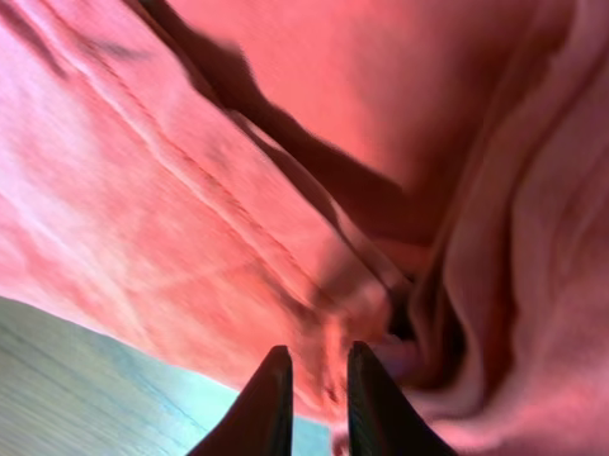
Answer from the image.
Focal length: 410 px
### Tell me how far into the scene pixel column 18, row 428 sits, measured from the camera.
21.6 cm

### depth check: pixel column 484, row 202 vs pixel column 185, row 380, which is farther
pixel column 185, row 380

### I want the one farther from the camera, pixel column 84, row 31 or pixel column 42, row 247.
pixel column 42, row 247

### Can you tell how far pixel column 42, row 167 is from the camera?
11.3 cm

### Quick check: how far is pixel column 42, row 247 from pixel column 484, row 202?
12.5 cm

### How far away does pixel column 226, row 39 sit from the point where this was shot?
9.4 cm

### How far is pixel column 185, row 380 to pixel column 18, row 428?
11.7 cm

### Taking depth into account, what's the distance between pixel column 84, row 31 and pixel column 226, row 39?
3.4 cm

